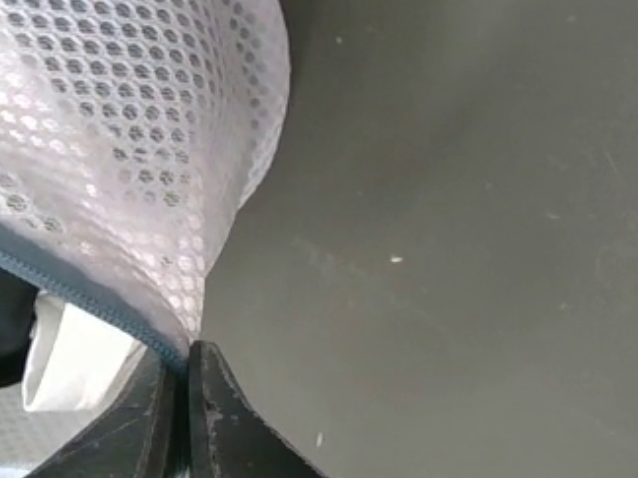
Q: Note to self: check how much farther point (359,240) is from the camera than point (107,353). A rough figure will do.
A: 75 mm
Q: Give me the direct distance from point (485,280) to point (381,44). A rough figure will do.
A: 74 mm
Q: Compare the depth of point (493,101) and point (52,335). Which is farther?
A: Point (493,101)
Q: Please give distance of point (107,353) from point (329,122). A rough figure will do.
A: 100 mm
Q: depth of point (329,122)
A rough figure will do.
A: 229 mm
Q: What's the straight distance from point (493,101) over to point (359,240)? A rough figure will do.
A: 56 mm
